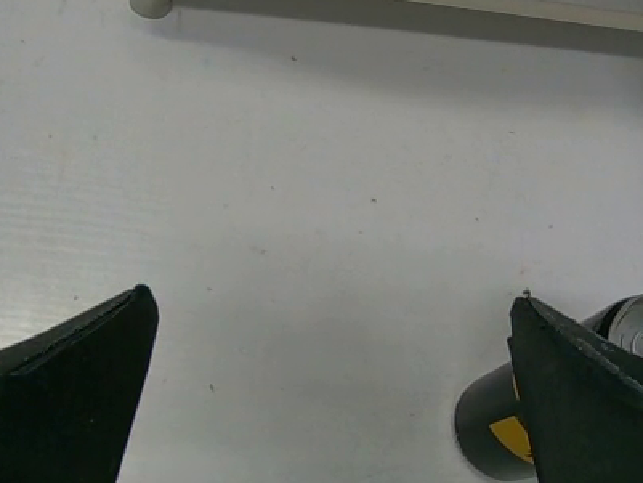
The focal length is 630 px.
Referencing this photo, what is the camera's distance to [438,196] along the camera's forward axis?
38.9 centimetres

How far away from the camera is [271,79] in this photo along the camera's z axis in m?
0.386

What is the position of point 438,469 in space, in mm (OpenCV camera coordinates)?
(62, 121, 331)

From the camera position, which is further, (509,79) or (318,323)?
(509,79)

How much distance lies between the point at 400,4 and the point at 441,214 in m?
0.158

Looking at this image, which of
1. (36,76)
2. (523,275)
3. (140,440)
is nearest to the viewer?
(140,440)

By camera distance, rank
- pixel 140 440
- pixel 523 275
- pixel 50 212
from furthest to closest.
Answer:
1. pixel 523 275
2. pixel 50 212
3. pixel 140 440

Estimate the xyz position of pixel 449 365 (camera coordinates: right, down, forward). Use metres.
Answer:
(0.073, 0.070, 0.353)

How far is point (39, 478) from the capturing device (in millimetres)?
99

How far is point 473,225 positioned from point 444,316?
64 mm

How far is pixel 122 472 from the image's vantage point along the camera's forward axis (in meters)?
0.293

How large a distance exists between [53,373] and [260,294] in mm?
236

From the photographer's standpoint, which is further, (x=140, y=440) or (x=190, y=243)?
(x=190, y=243)

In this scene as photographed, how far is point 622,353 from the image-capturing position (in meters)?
0.104

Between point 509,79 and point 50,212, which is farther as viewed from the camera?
point 509,79

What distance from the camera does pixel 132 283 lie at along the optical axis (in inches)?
12.72

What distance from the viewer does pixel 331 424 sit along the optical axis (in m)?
0.325

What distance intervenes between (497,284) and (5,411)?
327 millimetres

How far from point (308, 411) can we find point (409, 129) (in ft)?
0.617

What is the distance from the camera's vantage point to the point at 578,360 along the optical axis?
103 millimetres

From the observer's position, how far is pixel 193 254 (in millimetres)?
336

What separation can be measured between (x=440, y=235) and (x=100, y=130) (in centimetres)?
20.3

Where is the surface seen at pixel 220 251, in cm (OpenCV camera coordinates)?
(-5.4, 0.5, 34.1)
